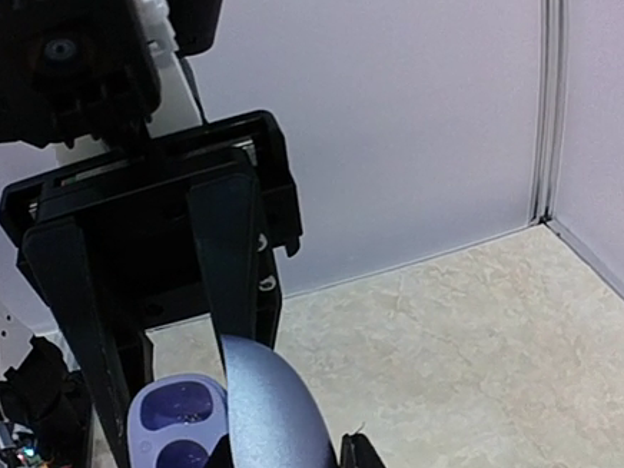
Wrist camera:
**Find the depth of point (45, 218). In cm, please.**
Depth: 13.5 cm.

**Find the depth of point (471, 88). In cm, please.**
Depth: 64.5 cm.

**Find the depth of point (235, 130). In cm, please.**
Depth: 16.2 cm.

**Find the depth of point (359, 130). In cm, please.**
Depth: 64.2 cm.

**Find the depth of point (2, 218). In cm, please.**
Depth: 14.4 cm.

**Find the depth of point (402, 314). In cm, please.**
Depth: 63.4 cm.

